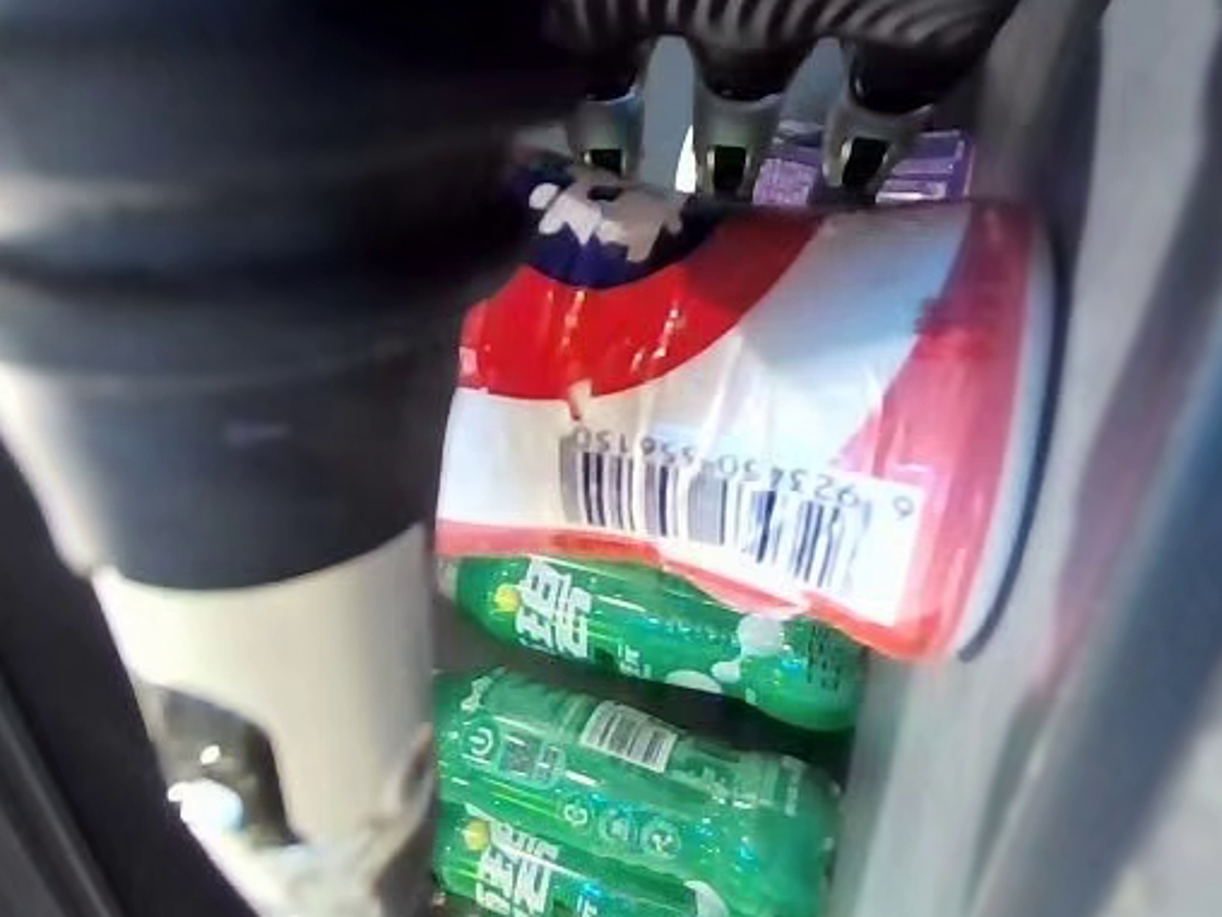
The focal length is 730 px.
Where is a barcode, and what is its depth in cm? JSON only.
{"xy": [617, 730], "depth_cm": 27.2}
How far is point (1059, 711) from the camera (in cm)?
6.8
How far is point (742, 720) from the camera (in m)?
0.28
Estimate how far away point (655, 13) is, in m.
0.08
